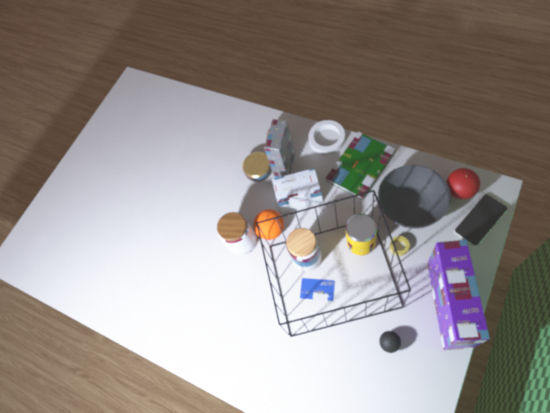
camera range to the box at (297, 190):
45.9 inches
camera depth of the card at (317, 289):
44.3 inches
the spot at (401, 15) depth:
90.6 inches
